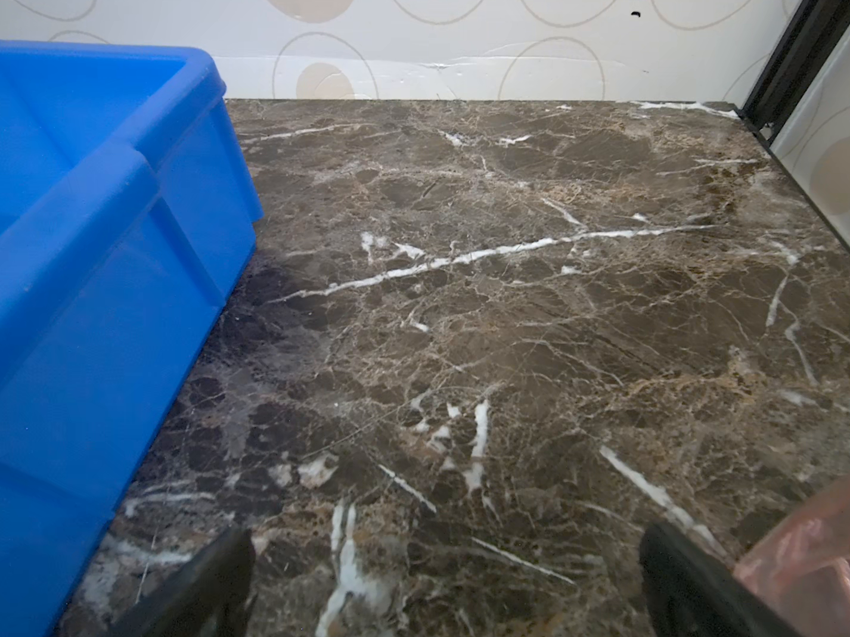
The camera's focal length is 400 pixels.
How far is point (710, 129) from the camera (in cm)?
33.1
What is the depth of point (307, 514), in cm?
16.1
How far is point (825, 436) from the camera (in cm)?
17.9
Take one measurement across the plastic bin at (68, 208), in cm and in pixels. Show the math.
Real span ≈ 21.9 cm
Opposite edges: (68, 44), (68, 596)
Span in pixels = 596 − 44 = 552 px
